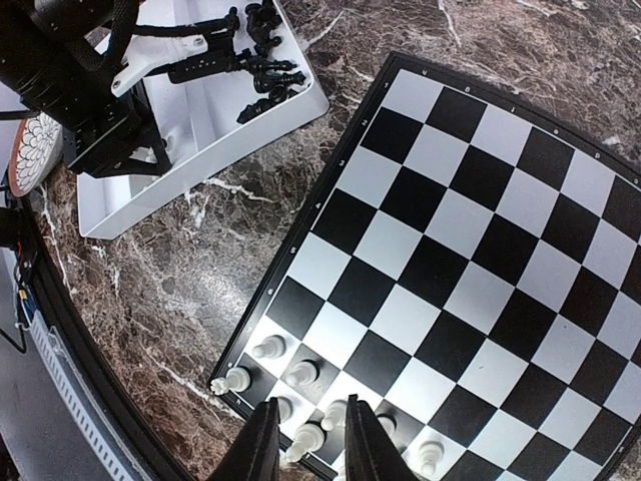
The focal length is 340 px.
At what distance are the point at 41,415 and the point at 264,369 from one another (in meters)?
0.434

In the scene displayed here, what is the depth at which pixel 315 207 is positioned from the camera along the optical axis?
8.71 inches

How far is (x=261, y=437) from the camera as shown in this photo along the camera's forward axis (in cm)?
7.2

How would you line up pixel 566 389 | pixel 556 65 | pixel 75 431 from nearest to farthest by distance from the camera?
pixel 566 389, pixel 556 65, pixel 75 431

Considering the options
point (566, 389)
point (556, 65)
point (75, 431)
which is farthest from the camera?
point (75, 431)

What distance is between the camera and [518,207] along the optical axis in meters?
0.174

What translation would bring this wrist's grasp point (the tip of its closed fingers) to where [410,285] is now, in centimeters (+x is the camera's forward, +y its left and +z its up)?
(10.0, -5.7, 2.6)

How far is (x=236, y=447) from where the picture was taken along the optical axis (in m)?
0.068

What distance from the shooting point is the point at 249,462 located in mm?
62

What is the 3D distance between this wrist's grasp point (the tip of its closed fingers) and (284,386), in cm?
13.0

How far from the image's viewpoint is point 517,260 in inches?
6.75

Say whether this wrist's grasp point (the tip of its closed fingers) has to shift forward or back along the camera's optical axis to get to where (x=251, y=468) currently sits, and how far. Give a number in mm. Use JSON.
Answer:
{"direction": "back", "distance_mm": 33}

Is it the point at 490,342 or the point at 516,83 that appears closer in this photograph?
the point at 490,342

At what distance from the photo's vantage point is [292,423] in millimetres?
208

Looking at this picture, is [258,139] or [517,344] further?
[258,139]

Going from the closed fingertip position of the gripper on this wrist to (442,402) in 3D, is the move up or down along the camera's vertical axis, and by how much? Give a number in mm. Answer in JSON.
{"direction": "down", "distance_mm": 42}

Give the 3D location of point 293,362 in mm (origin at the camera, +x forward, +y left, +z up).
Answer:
(214, 11, -79)

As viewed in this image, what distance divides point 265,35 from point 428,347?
275mm

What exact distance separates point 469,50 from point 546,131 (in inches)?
3.45

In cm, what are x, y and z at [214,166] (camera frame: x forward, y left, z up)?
(26.3, 7.7, 5.9)

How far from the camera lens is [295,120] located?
24.1cm

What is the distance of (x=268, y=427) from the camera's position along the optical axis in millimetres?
79

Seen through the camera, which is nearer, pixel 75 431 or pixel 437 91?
pixel 437 91

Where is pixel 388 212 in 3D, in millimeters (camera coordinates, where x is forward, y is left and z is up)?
(203, -46, 17)

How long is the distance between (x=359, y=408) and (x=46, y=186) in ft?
1.737

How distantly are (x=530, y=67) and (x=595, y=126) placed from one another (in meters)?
0.063

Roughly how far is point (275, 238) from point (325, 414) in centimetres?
12.6
